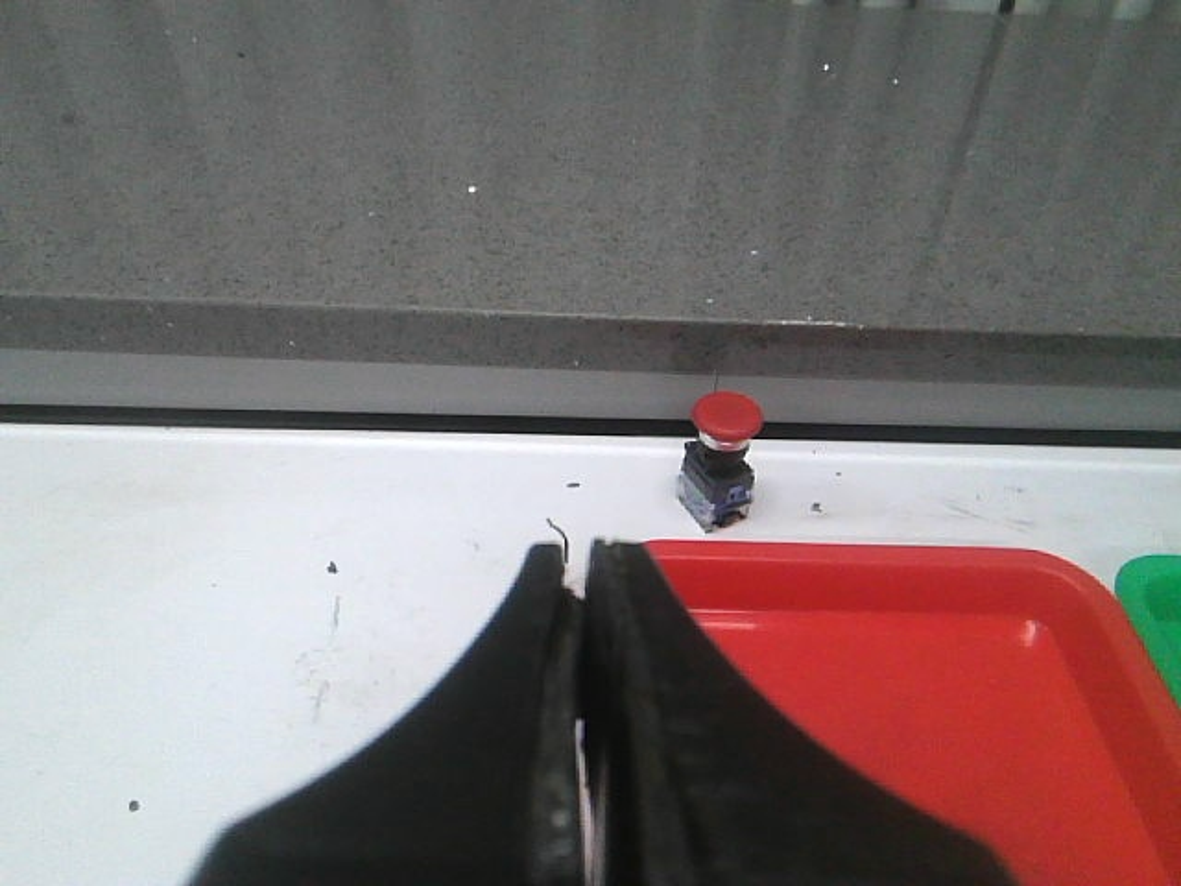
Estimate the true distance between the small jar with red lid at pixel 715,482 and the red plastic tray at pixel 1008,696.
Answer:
17.7 centimeters
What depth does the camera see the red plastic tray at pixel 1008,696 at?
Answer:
44.5 centimeters
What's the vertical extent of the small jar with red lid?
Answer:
7.5 centimeters
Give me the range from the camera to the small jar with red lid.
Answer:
50.3 centimeters
